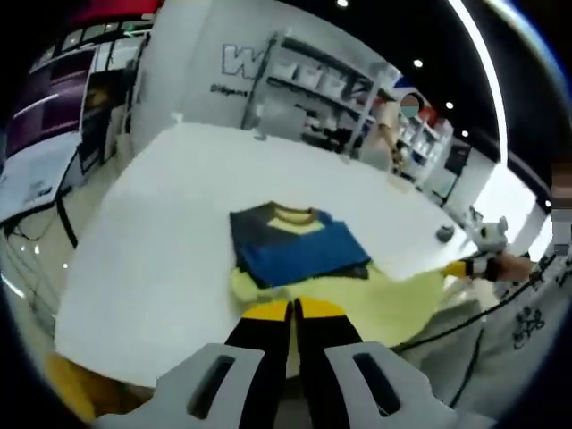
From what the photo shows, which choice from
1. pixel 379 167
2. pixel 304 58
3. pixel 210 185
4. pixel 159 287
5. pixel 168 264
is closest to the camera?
pixel 159 287

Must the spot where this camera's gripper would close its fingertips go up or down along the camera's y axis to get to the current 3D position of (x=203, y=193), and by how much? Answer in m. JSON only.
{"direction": "up", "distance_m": 0.105}

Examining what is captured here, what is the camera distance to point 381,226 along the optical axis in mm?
650

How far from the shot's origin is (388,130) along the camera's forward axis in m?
1.421

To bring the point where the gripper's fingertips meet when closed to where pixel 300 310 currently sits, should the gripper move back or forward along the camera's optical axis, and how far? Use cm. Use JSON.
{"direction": "back", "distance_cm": 2.7}

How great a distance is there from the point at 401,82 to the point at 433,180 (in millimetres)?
2626

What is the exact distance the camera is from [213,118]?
2307 mm

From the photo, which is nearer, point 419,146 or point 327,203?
point 327,203

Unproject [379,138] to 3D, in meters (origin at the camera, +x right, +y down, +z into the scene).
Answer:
(0.846, -0.722, 1.564)

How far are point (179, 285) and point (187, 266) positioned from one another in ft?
0.130

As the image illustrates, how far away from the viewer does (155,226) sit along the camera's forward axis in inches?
12.13

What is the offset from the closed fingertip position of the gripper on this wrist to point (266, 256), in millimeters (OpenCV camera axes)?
(-42, 27, 228)

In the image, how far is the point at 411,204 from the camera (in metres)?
1.119

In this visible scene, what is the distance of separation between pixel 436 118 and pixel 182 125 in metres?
5.102

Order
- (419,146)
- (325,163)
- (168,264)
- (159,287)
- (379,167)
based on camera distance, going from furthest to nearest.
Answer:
(419,146) > (379,167) > (325,163) > (168,264) > (159,287)

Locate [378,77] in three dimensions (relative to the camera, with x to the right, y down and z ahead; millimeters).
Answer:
(1313, -2049, 2053)

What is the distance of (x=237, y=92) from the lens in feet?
7.222

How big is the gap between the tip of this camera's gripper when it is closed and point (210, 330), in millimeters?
176

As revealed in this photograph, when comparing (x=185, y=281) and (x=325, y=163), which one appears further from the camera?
(x=325, y=163)

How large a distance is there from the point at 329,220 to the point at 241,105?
2.535m

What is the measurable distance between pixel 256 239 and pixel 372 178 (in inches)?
42.94

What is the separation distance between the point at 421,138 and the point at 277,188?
4053 mm

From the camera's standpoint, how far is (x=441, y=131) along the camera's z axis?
10.432ft

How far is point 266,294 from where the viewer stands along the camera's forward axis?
281mm

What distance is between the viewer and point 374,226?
62.5cm

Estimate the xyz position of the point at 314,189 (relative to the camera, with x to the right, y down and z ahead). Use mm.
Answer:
(87, -92, 689)

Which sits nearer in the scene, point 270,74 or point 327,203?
point 327,203
